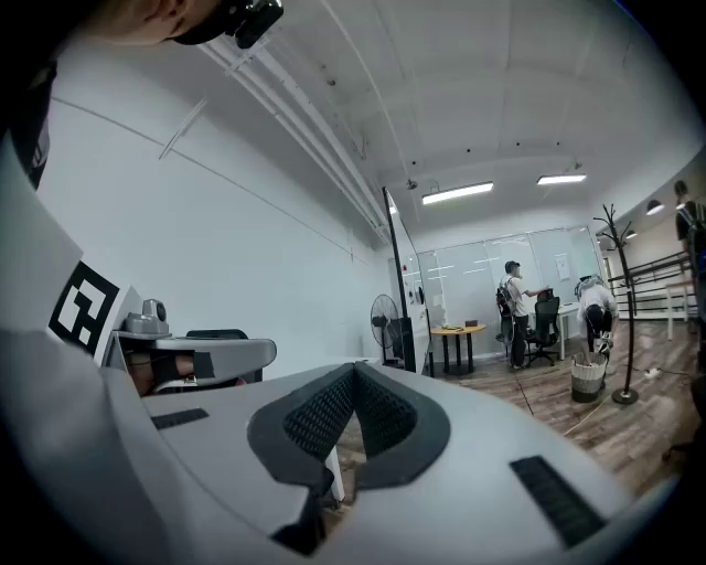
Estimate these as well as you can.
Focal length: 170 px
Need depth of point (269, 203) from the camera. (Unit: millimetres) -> 1358 millimetres
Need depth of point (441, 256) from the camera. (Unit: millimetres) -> 3451 millimetres
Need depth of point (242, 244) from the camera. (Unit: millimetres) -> 1079 millimetres
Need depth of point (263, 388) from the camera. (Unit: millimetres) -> 66 millimetres
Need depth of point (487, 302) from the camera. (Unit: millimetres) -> 2876 millimetres
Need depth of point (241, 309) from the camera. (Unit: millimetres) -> 1003 millimetres
